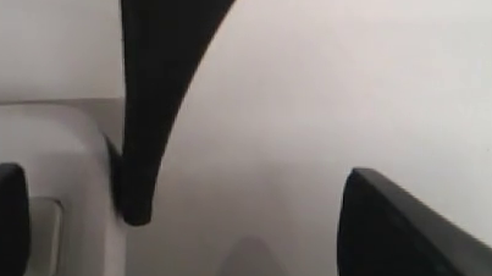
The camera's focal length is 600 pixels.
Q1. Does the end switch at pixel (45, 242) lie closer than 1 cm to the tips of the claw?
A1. No.

